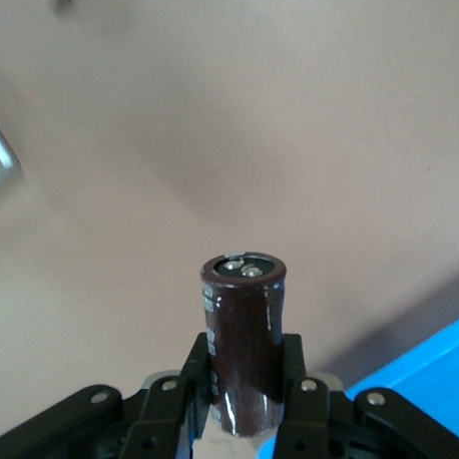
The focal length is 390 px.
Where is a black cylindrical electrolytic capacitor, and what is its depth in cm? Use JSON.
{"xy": [244, 289], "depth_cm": 12.4}
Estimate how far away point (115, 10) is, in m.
0.289
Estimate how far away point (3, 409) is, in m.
0.403
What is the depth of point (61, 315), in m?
0.361
